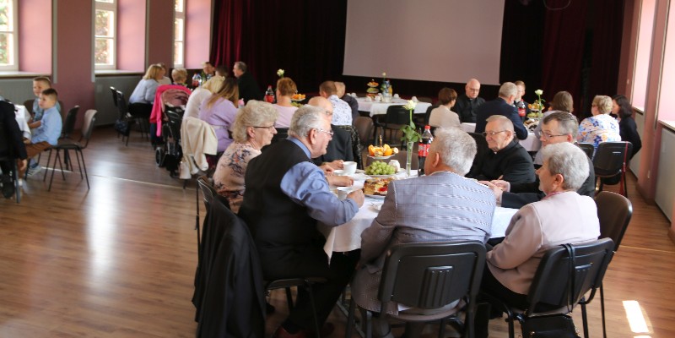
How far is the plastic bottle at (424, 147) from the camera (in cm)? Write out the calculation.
Opposite edges: (430, 126), (418, 174)
True span ≈ 30.7 cm
Span in pixels = √((430 − 418)² + (174 − 126)²) = 49 px
Focal length ≈ 700 px
Distance from the camera = focal length × true span / span in pixels = 700 × 30.7 / 49 = 438.6 cm
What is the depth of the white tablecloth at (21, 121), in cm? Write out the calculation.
Opposite edges: (20, 104), (24, 137)
True span ≈ 31.4 cm
Span in pixels = √((24 − 20)² + (137 − 104)²) = 33 px
Distance from the camera = focal length × true span / span in pixels = 700 × 31.4 / 33 = 666.1 cm
